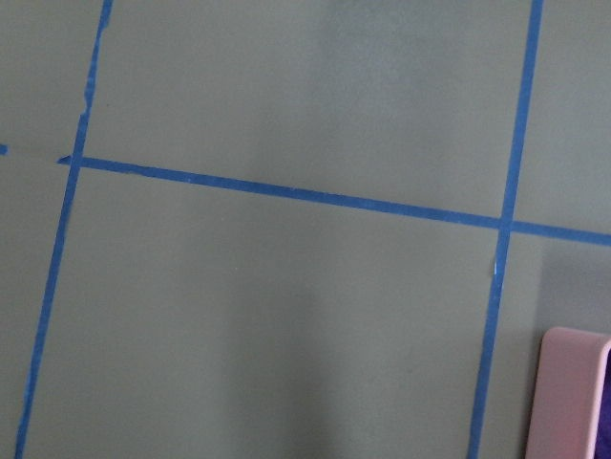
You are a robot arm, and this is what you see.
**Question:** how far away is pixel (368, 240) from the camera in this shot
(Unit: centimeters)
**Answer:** About 40 cm

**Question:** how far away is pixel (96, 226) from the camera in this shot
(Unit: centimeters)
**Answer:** About 42 cm

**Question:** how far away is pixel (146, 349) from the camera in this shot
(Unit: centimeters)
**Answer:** About 41 cm

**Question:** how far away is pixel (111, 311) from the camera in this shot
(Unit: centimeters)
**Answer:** About 41 cm

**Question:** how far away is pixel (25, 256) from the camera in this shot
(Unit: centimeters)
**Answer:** About 42 cm

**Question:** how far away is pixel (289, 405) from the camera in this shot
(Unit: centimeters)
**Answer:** About 39 cm

